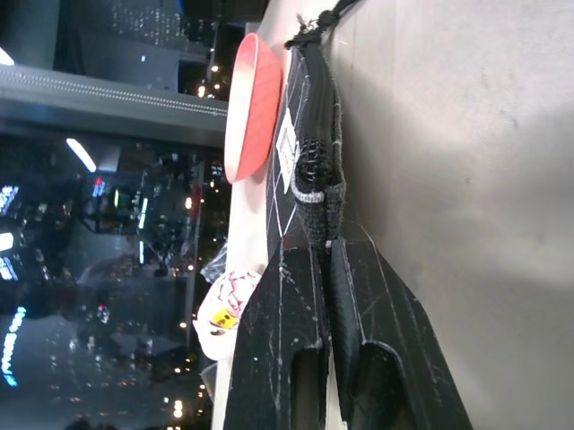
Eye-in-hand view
The estimated depth of the spot at pixel (552, 245) from the camera is 0.075 metres.
Measured in 3D, the distance from the spot at pixel (255, 206) to the spot at pixel (260, 126) is 0.103 metres.
The range from the camera to the spot at pixel (423, 53) is 0.124 metres.
Between the spot at pixel (260, 126) and the spot at pixel (518, 21), the nearer to the camera turns out to be the spot at pixel (518, 21).
The camera is separated from the spot at pixel (534, 298) by 0.077 metres.
